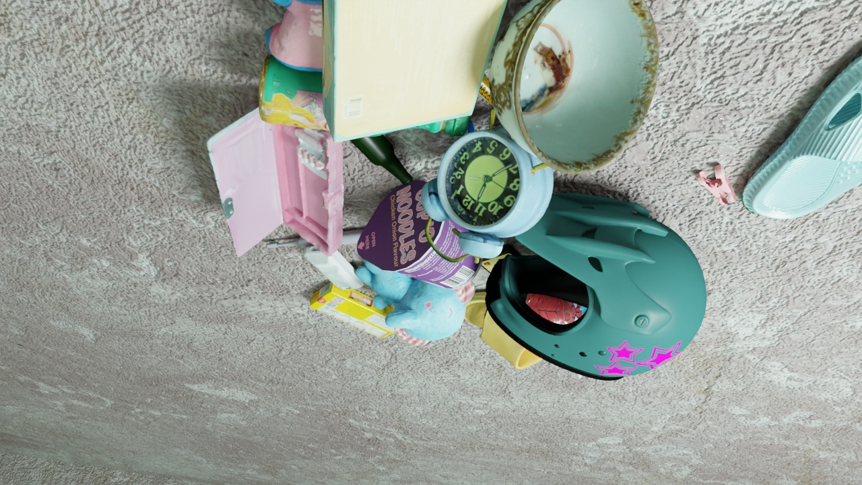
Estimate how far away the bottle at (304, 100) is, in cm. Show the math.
Edges: (261, 70), (465, 132)
Real size parallel to the image plane ~ 22.0 cm
Size in pixels = sqrt((465 - 261)**2 + (132 - 70)**2) = 213 px
Focal length ~ 620 px
Depth = focal length * real size / size in pixels = 620 * 22.0 / 213 = 64.0 cm
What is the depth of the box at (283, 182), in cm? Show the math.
Edges: (254, 109), (253, 246)
Real size parallel to the image plane ~ 16.4 cm
Size in pixels = sqrt((254 - 253)**2 + (246 - 109)**2) = 137 px
Depth = focal length * real size / size in pixels = 620 * 16.4 / 137 = 74.2 cm
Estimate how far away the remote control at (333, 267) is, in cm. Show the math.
Edges: (312, 246), (357, 289)
Real size parallel to the image plane ~ 9.5 cm
Size in pixels = sqrt((357 - 312)**2 + (289 - 246)**2) = 62 px
Depth = focal length * real size / size in pixels = 620 * 9.5 / 62 = 95.0 cm
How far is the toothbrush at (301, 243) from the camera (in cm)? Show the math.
Edges: (266, 244), (359, 236)
Real size parallel to the image plane ~ 13.6 cm
Size in pixels = sqrt((359 - 266)**2 + (244 - 236)**2) = 93 px
Depth = focal length * real size / size in pixels = 620 * 13.6 / 93 = 90.7 cm
